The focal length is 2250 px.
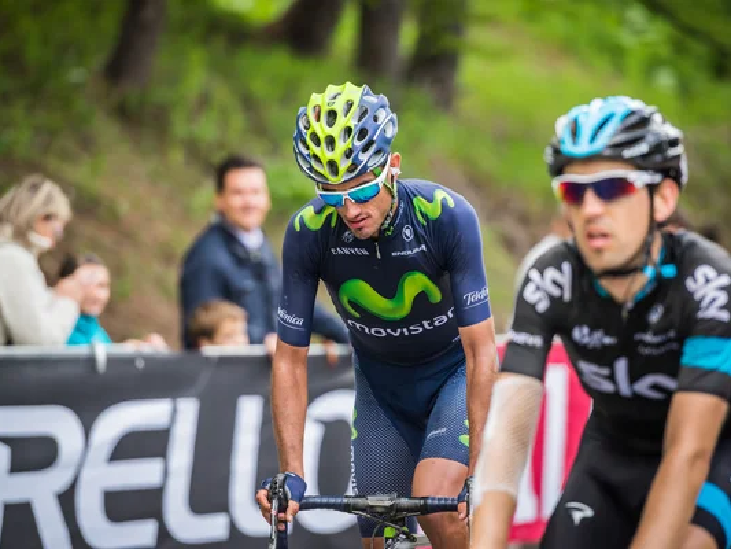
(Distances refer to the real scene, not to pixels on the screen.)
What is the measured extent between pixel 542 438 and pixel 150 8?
983 cm

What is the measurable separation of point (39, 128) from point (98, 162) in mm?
1013

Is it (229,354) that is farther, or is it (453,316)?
(229,354)

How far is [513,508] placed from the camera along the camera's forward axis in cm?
736

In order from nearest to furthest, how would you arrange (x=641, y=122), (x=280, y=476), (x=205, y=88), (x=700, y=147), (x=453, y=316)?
(x=641, y=122) < (x=280, y=476) < (x=453, y=316) < (x=205, y=88) < (x=700, y=147)

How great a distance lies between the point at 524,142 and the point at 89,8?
13.0 metres

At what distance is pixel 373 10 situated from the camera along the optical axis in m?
33.1

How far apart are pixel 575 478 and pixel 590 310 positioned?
0.92 m

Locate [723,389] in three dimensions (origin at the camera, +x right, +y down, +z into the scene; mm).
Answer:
(1114, 356, 6989)

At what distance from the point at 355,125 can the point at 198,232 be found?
53.2ft

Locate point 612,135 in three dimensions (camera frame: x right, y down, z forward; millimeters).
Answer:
(800, -451, 7278)

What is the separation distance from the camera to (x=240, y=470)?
15.0 meters

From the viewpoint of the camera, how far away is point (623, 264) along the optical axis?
23.9ft

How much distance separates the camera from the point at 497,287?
99.5 ft

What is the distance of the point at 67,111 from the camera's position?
81.4ft

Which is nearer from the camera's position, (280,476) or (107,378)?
(280,476)

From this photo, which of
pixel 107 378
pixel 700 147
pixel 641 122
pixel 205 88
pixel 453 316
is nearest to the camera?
pixel 641 122

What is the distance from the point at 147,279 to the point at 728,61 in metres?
10.7

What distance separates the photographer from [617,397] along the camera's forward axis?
7.93 meters

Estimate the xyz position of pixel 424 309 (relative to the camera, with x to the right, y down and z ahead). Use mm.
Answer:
(286, 169, 10883)

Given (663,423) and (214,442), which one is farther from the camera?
(214,442)

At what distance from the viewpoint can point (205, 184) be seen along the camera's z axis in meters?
26.8

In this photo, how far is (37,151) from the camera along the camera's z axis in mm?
23468
